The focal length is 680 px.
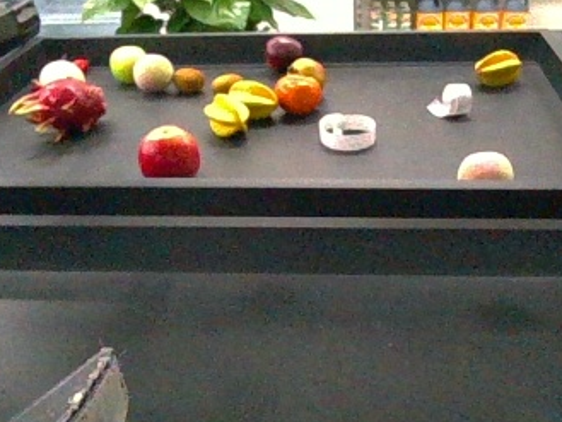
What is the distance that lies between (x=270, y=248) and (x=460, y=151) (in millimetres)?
445

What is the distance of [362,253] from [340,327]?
0.11 metres

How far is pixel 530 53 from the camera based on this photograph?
150.4 cm

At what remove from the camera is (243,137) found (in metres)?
1.21

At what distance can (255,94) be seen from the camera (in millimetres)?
1269

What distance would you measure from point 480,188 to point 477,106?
0.47 metres

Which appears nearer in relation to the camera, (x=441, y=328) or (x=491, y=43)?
(x=441, y=328)

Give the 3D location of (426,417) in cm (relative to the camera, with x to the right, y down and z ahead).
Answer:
(13.9, 19.7, 63.9)

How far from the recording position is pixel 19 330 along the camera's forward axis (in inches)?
31.11

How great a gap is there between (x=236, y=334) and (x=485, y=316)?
0.922ft

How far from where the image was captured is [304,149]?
1.16 metres

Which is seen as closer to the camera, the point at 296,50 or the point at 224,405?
the point at 224,405

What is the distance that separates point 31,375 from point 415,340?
0.41 m

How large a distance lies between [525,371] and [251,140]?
26.07 inches

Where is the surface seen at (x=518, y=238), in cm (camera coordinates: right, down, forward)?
(28.2, 3.2, 78.8)

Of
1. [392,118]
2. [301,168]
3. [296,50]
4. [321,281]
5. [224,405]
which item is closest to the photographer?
[224,405]

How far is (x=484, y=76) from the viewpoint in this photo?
1345 mm

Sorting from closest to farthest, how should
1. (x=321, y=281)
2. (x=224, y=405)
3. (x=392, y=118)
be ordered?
(x=224, y=405) → (x=321, y=281) → (x=392, y=118)

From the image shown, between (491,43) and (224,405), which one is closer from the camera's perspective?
(224,405)

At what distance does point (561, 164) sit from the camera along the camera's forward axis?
105.6cm

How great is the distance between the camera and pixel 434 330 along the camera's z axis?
74.2 cm

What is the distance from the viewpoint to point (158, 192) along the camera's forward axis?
36.11 inches

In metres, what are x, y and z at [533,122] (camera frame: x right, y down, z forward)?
(0.459, -0.162, 1.204)
